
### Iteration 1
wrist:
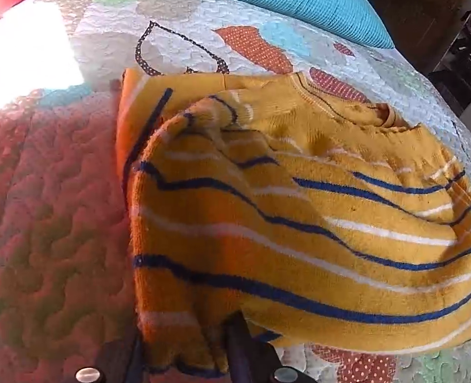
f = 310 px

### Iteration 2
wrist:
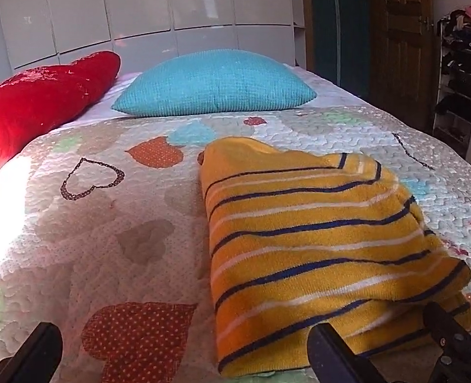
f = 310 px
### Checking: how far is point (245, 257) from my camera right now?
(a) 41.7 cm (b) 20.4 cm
b

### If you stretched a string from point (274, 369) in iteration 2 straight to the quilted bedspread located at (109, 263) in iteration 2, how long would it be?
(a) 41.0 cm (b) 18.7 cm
b

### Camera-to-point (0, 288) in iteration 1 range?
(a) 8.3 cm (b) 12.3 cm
b

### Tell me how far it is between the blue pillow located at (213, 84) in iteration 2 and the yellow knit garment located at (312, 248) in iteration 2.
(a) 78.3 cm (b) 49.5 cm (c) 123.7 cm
b

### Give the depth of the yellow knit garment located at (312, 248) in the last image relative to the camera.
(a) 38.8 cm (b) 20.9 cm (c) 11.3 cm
b

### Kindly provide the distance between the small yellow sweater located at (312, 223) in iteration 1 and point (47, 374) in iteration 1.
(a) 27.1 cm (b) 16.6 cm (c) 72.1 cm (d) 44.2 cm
b

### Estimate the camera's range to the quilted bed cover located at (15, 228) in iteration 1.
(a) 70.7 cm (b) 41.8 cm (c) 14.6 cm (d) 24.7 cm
c

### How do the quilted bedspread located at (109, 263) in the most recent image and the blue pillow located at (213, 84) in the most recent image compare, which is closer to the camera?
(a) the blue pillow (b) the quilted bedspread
b

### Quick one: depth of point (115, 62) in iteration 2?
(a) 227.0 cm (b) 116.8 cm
b

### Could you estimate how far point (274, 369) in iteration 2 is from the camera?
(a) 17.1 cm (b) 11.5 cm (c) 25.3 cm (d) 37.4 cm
a

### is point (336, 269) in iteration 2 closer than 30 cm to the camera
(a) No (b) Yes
b

